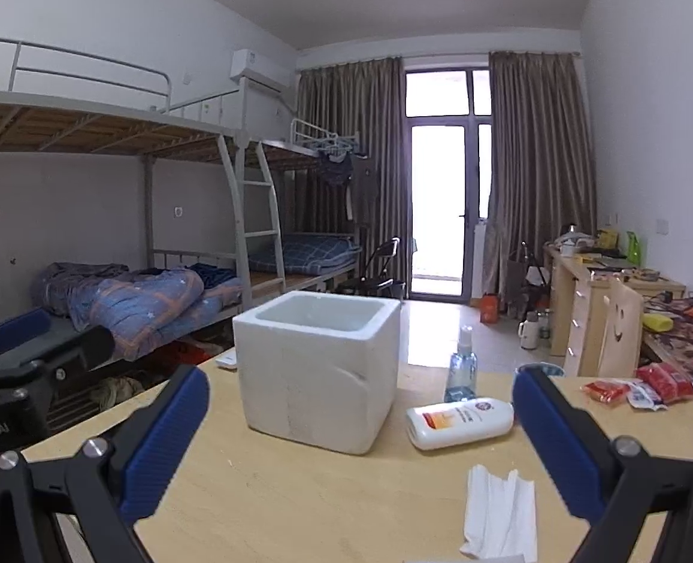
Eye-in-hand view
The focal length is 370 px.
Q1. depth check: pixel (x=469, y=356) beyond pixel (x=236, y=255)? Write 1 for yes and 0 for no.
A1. 0

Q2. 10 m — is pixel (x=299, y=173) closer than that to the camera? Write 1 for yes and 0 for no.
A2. 1

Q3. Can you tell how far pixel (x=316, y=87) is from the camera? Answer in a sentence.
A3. The distance from the camera to pixel (x=316, y=87) is 3.99 m.

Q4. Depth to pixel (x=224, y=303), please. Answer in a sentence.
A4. From the lens, pixel (x=224, y=303) is about 2.02 m away.

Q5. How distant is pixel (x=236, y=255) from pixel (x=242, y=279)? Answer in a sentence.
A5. Taking depth into account, pixel (x=242, y=279) and pixel (x=236, y=255) are 0.15 m apart.

